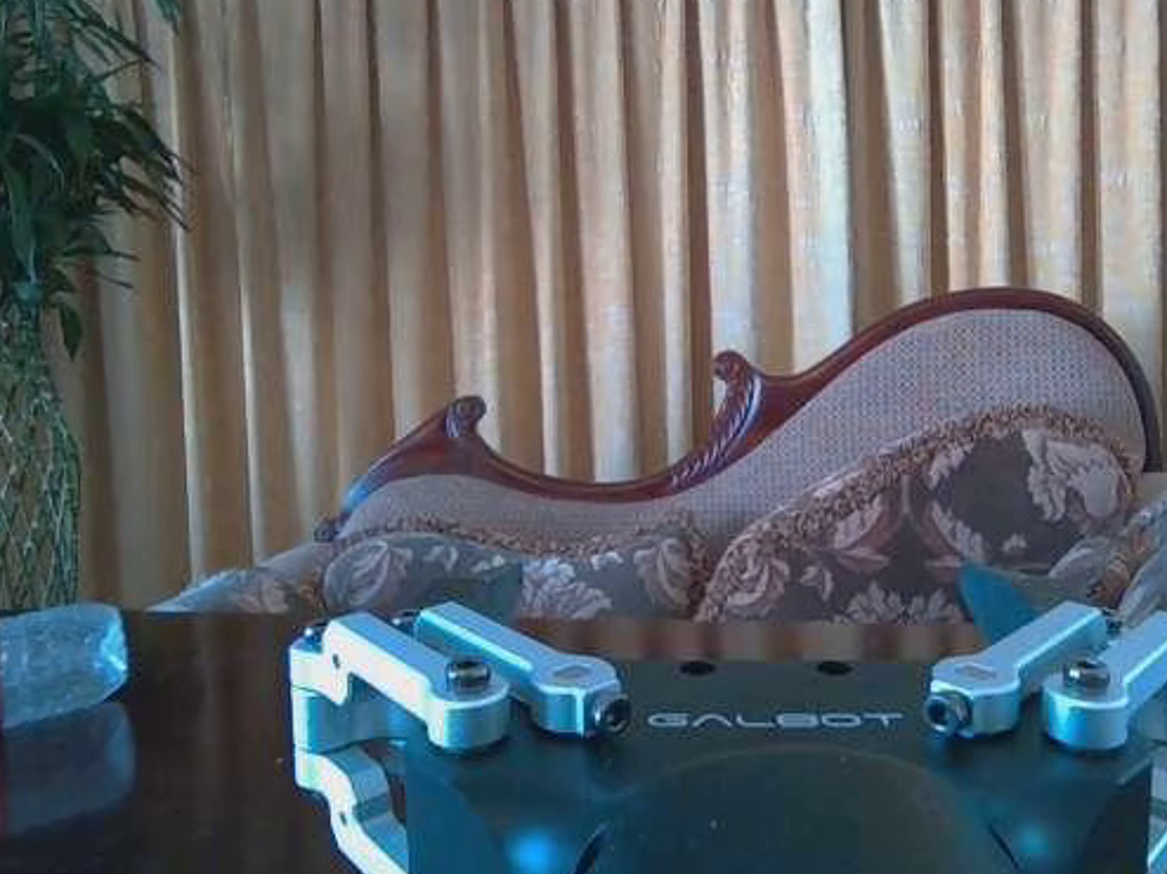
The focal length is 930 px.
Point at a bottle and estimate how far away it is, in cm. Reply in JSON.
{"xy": [50, 662], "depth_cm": 52.9}
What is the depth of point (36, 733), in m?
0.516
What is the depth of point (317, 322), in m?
2.563
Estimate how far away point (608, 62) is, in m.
2.404
